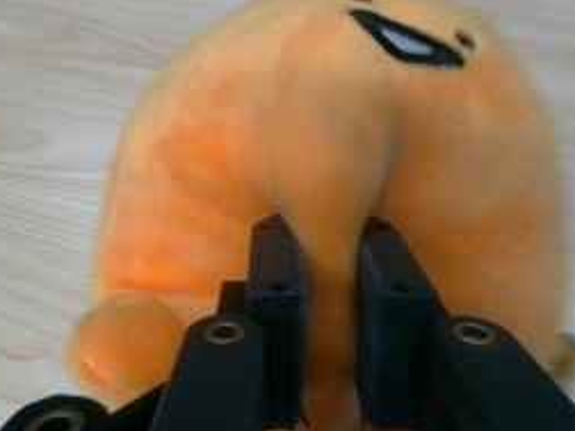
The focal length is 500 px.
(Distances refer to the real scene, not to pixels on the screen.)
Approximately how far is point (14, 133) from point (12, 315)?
9.5 cm

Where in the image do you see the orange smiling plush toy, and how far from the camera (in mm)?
[336, 156], 115 mm

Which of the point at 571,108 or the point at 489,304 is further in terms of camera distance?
the point at 571,108

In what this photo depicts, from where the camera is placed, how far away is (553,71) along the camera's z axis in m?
0.21

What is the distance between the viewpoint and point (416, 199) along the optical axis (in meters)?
0.14

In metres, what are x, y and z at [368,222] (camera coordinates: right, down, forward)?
(0.020, 0.002, 0.123)

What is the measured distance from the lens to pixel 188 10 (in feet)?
0.86

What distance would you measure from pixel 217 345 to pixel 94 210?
0.16 meters

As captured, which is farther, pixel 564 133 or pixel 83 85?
pixel 83 85

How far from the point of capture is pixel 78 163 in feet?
0.75

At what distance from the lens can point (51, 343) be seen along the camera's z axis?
0.625 ft

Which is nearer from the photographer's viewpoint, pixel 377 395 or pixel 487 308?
pixel 377 395

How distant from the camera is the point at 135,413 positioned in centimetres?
6.6

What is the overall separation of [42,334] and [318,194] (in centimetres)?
14.3

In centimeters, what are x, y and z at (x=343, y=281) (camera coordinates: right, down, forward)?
(1.1, 1.4, 10.3)

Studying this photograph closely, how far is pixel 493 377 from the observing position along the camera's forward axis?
0.209 feet

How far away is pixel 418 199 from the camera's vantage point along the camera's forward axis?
0.473ft

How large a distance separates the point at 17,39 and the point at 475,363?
0.29 metres
